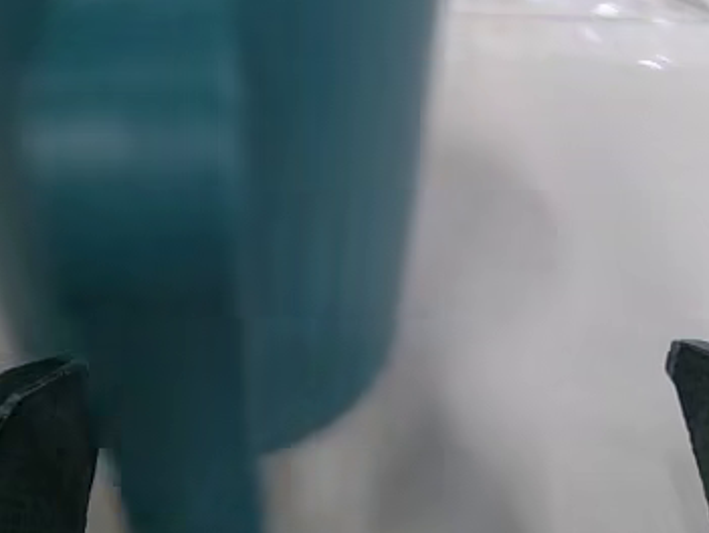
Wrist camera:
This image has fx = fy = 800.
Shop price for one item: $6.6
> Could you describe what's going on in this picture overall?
A large, blurry teal object with a curved lower edge, which looks like a mug, fills much of the left side, very close to the camera. Behind it is a pale, whitish surface with a few shiny highlights near the top right. Dark gripper tips show at the lower left and right edges.
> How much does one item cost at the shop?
One item costs $6.6.
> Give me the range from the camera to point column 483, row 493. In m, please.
0.123
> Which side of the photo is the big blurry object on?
The left side.
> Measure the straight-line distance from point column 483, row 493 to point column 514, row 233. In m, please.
0.065
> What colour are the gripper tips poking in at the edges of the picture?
The gripper tips are black.
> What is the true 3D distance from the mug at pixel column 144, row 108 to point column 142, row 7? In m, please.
0.013
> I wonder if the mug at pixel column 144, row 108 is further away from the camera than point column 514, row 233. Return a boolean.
false
